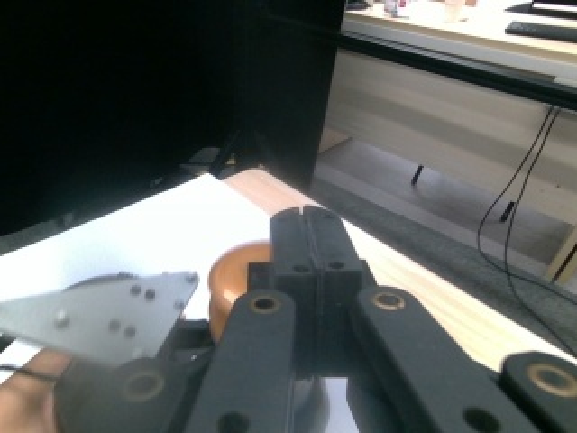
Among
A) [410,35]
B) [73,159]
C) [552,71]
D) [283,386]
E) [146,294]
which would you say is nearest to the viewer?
[283,386]

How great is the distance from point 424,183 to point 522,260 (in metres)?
0.554

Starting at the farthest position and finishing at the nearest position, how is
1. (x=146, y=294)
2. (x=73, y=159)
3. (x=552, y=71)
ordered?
(x=552, y=71), (x=73, y=159), (x=146, y=294)

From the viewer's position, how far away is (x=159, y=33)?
0.934m

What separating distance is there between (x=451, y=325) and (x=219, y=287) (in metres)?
0.397

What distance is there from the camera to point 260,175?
2.227 feet

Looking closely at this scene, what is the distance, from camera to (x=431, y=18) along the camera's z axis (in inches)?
53.44

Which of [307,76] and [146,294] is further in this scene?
[307,76]

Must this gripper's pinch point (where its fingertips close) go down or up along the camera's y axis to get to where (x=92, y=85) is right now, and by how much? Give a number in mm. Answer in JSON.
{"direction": "up", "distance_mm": 313}

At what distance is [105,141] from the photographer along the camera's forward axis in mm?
986

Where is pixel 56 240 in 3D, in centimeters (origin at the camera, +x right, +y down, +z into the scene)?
(-30.0, 3.1, 48.8)

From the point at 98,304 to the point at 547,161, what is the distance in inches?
57.50

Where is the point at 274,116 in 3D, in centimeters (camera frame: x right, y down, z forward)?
(-4.7, -33.4, 130.9)

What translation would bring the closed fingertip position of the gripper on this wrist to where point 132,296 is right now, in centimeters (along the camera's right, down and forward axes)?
(-6.8, 2.7, 4.9)

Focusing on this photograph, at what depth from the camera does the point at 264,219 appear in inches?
21.64

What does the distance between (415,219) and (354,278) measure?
5.657 feet

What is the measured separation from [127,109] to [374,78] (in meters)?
0.961

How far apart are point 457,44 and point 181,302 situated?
1309 mm

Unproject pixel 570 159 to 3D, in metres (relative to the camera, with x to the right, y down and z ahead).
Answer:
(0.863, -0.175, 1.246)

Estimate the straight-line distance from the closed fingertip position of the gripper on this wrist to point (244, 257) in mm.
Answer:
27

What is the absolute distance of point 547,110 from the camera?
1221 millimetres

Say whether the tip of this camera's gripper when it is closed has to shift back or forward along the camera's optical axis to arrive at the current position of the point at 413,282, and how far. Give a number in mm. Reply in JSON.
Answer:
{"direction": "forward", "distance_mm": 385}

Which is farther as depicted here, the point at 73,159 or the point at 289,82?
the point at 289,82

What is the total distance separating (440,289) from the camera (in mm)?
492

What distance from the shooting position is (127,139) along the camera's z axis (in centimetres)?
102.7

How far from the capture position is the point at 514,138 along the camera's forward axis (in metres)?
1.310

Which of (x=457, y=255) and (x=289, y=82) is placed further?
(x=457, y=255)
